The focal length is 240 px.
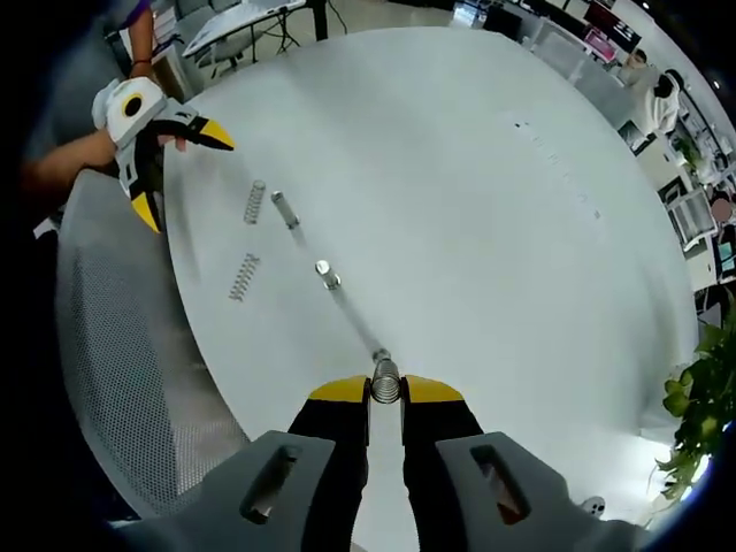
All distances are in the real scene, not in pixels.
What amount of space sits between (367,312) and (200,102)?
0.57 m

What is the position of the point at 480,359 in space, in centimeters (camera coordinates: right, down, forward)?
(10.7, 9.0, 22.7)

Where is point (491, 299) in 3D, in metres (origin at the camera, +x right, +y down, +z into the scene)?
(0.125, 0.029, 0.244)

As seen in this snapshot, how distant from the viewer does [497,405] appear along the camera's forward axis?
0.699ft

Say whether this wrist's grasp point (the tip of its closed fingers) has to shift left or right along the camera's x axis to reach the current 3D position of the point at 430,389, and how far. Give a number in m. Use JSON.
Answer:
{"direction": "right", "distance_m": 0.018}

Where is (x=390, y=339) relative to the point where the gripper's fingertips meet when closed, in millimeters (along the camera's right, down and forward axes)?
(9, 3, 104)

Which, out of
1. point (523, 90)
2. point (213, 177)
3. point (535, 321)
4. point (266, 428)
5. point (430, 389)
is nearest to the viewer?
point (430, 389)

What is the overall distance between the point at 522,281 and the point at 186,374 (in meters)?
0.42

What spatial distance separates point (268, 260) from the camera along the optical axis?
245 millimetres

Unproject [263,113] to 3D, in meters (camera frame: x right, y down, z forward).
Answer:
(-0.188, -0.265, 0.309)

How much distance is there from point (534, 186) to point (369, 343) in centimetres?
31.7

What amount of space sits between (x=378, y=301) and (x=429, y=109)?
311mm

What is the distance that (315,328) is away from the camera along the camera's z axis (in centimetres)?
22.9

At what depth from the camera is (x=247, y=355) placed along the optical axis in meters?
0.22

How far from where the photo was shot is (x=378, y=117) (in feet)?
1.01

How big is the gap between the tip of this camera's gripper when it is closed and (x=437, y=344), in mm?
119

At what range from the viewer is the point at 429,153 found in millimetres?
293

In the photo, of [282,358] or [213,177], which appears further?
[213,177]

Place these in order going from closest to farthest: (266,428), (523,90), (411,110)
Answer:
(266,428) → (411,110) → (523,90)

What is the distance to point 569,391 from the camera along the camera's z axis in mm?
216

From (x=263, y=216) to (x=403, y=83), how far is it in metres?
0.34

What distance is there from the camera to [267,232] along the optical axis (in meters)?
0.25

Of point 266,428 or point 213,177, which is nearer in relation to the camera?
point 266,428

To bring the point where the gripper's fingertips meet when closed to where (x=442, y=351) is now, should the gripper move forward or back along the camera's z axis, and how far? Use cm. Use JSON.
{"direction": "forward", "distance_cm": 10.2}

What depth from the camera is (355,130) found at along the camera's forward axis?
299 mm

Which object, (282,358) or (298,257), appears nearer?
(282,358)

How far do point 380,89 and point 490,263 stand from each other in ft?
1.11
